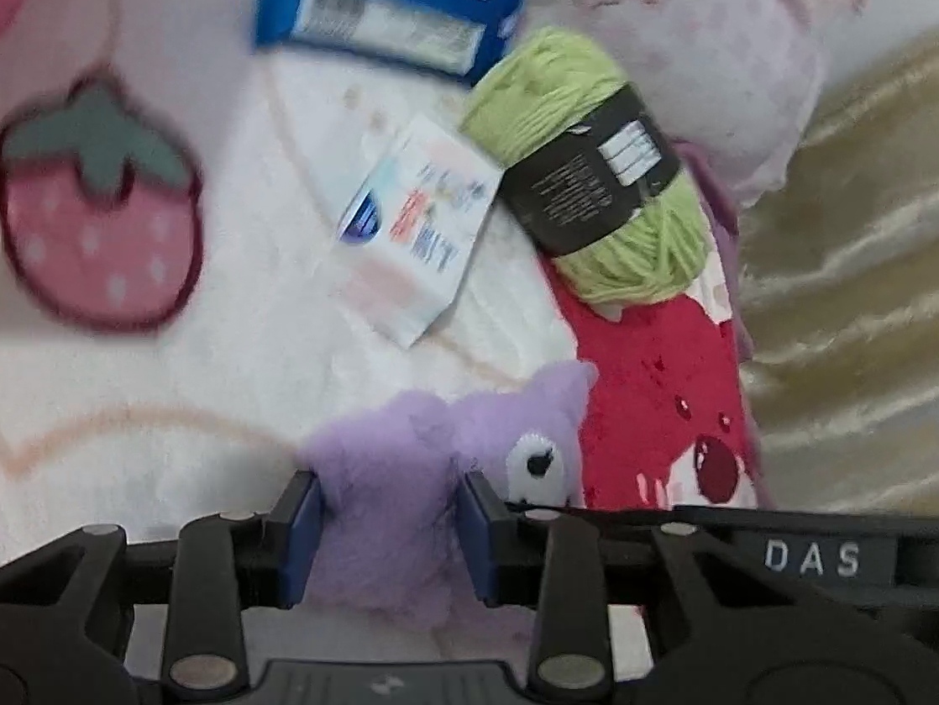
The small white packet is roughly 0.043 m across.
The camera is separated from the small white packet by 0.198 m.
